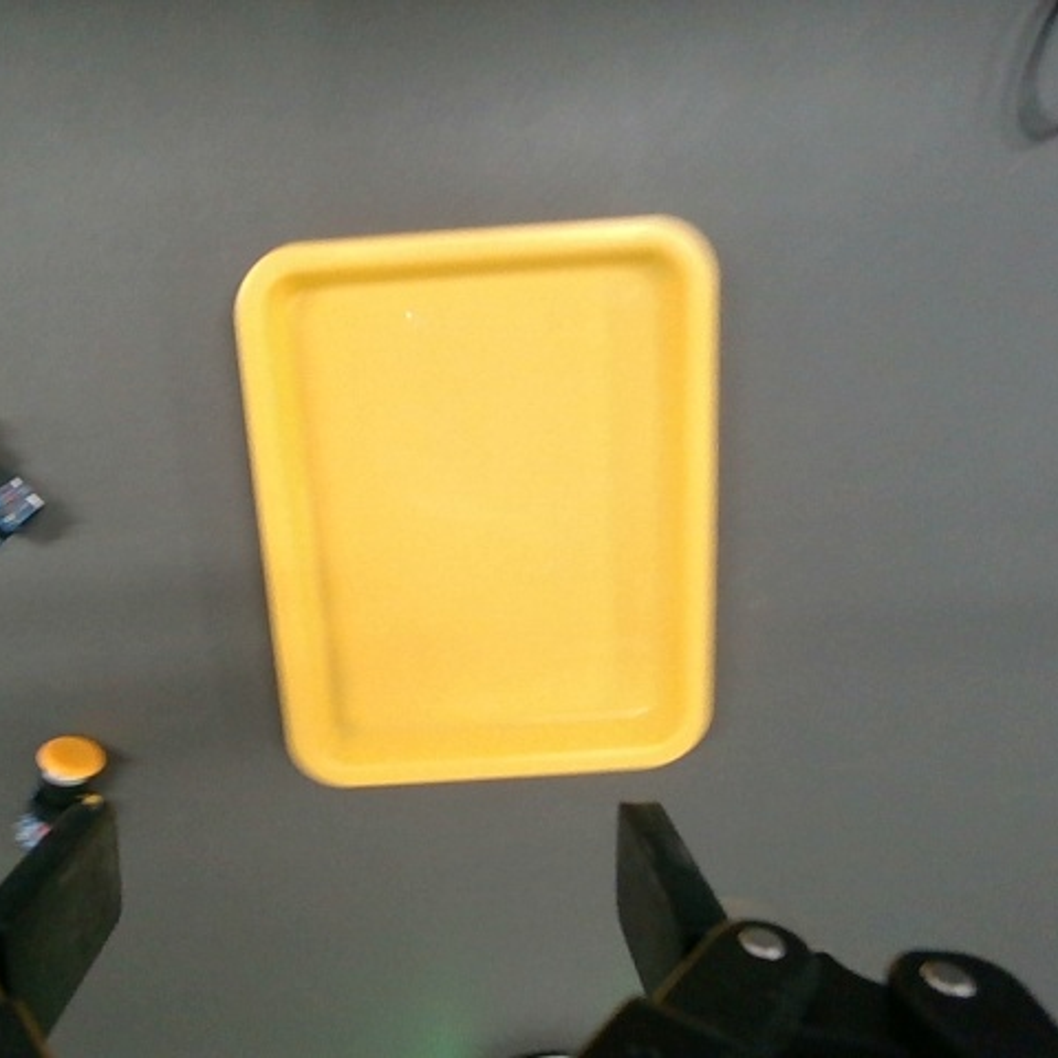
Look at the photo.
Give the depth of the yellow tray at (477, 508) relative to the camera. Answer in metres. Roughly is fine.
approx. 0.53 m
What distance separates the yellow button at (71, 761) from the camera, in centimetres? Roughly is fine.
approx. 56 cm
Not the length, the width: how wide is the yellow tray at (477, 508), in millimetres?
approx. 270 mm
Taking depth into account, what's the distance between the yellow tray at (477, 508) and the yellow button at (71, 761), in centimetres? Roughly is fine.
approx. 32 cm
